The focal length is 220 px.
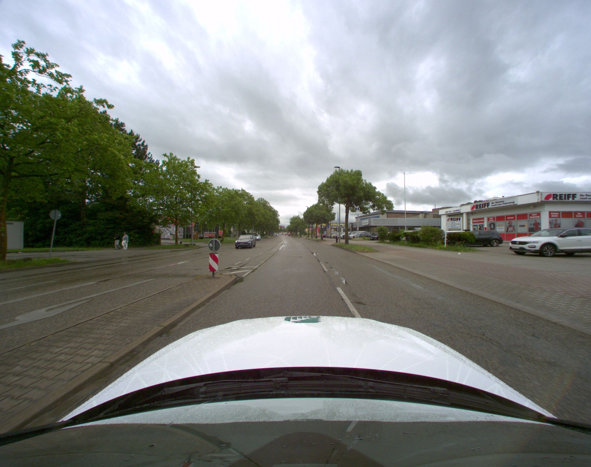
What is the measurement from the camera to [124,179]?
14355 mm

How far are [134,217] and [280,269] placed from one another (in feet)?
88.9

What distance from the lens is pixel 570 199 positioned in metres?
19.8

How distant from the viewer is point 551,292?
5281 millimetres

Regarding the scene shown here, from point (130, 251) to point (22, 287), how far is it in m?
16.7

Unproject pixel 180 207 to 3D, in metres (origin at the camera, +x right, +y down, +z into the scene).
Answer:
(-15.62, -3.23, 29.10)

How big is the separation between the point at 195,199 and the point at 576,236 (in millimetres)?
32403

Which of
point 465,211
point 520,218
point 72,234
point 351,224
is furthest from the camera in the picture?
point 351,224

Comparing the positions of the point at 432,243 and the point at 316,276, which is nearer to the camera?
the point at 316,276

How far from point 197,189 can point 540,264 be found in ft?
96.0

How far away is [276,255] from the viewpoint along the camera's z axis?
56.1 feet

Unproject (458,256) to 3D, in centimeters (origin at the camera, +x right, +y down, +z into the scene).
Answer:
(899, 136, 1254)

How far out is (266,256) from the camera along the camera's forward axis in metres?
16.4

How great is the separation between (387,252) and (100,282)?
16.0 metres

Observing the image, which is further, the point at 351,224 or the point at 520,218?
the point at 351,224

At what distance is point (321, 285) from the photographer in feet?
22.2

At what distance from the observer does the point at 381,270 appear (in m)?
9.34

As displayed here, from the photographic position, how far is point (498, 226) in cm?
2538

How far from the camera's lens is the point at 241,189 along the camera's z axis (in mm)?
56145

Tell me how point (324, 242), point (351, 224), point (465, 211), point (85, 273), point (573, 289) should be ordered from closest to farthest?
point (573, 289) < point (85, 273) < point (465, 211) < point (324, 242) < point (351, 224)

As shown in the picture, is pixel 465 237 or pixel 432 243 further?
pixel 432 243

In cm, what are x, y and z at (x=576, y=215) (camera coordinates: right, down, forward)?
(2546, -148, 2034)

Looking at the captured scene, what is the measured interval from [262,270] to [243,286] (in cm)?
302
